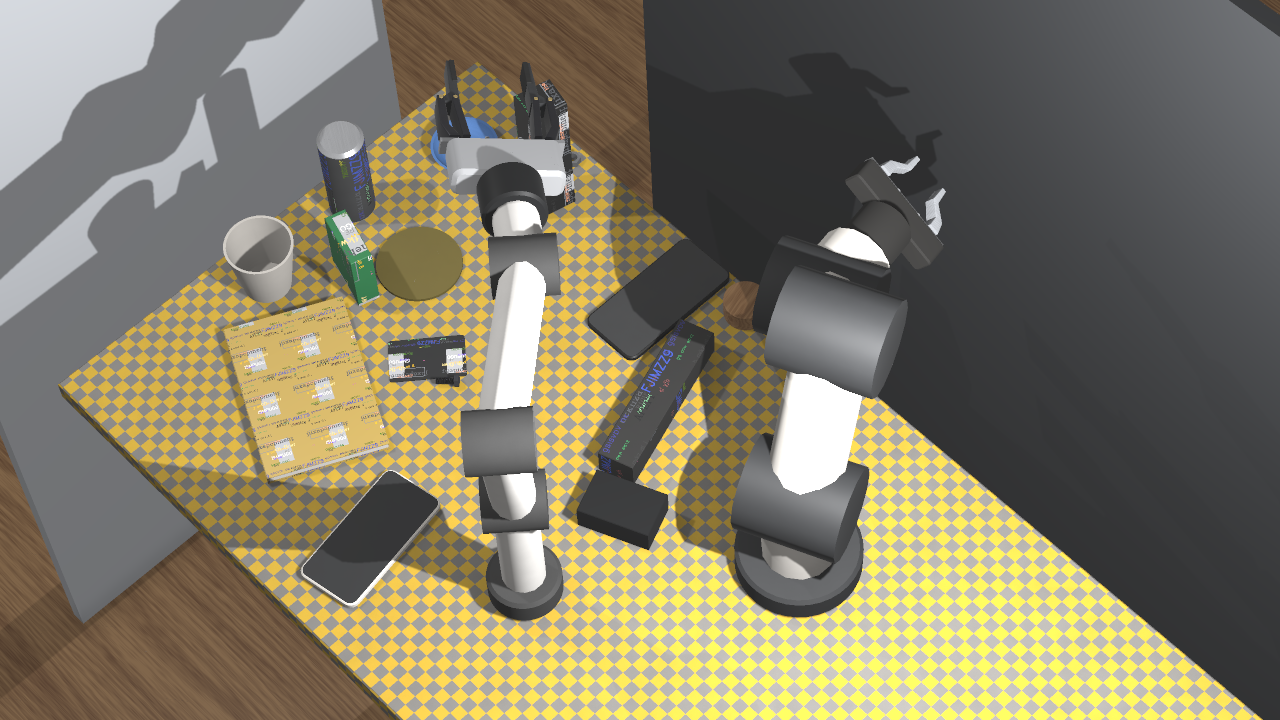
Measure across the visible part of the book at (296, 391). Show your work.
Real span ≈ 13.6 cm
Edge pixels: (246, 406), (365, 371)
Span in pixels = √((365 − 246)² + (406 − 371)²) = 124 px
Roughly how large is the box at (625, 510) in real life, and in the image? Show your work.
Real span ≈ 8.7 cm
Edge pixels: (584, 496), (661, 523)
Span in pixels = √((661 − 584)² + (523 − 496)²) = 82 px
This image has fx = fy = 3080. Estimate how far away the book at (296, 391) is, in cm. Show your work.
Distance = focal length × real span ÷ span in pixels = 3080 × 13.6 ÷ 124 = 337.8 cm
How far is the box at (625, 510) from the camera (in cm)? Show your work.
Distance = focal length × real span ÷ span in pixels = 3080 × 8.7 ÷ 82 = 326.8 cm
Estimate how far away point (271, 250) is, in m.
3.479
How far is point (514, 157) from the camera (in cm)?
310.3
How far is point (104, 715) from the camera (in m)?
4.145
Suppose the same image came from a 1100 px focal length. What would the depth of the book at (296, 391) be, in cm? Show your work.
Distance = focal length × real span ÷ span in pixels = 1100 × 13.6 ÷ 124 = 120.6 cm
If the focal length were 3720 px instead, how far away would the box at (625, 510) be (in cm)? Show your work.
Distance = focal length × real span ÷ span in pixels = 3720 × 8.7 ÷ 82 = 394.7 cm
